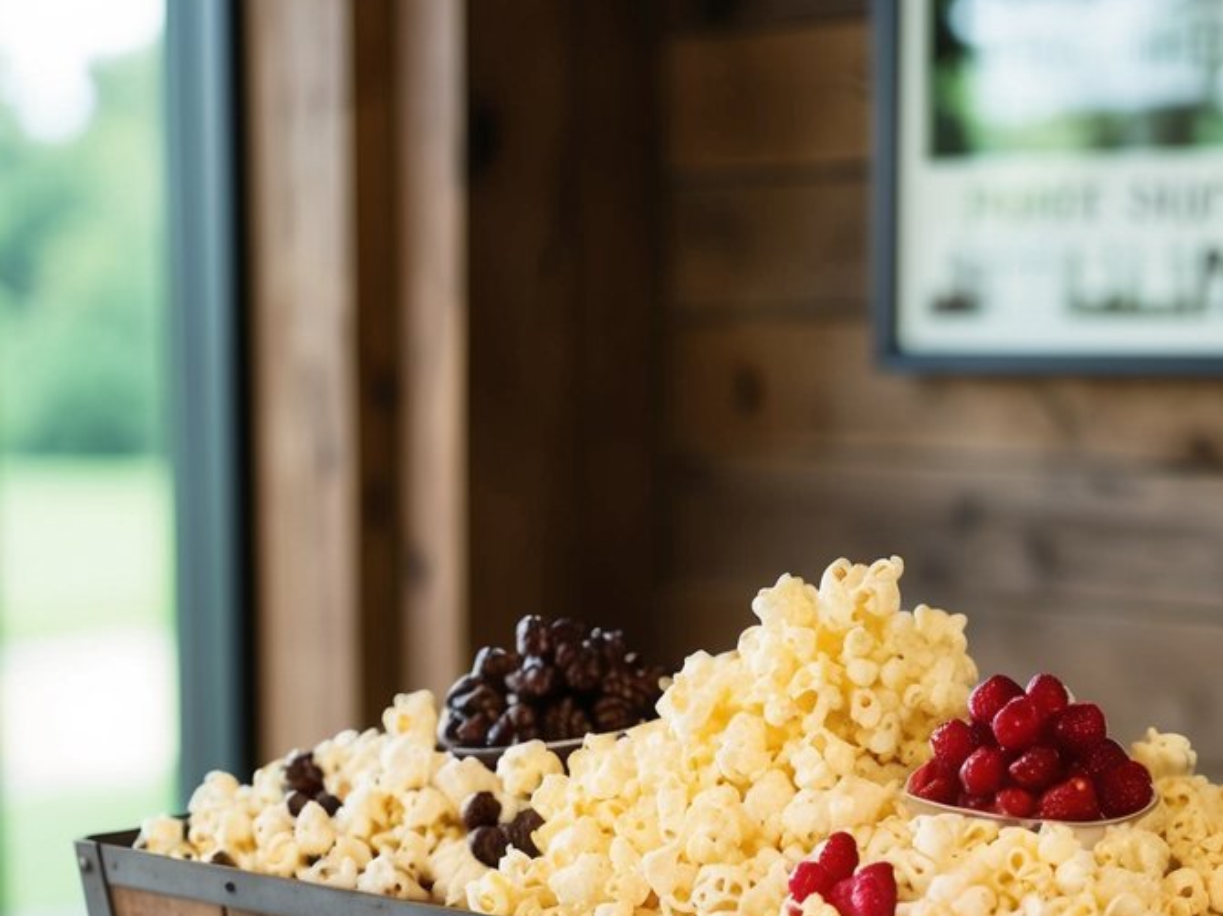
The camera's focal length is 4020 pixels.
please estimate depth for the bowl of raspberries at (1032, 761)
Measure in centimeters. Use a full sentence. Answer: Seen from the camera, the bowl of raspberries at (1032, 761) lies at a depth of 152 centimeters.
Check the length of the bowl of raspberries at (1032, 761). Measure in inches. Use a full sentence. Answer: A ruler laid along the bowl of raspberries at (1032, 761) would read about 3 inches.
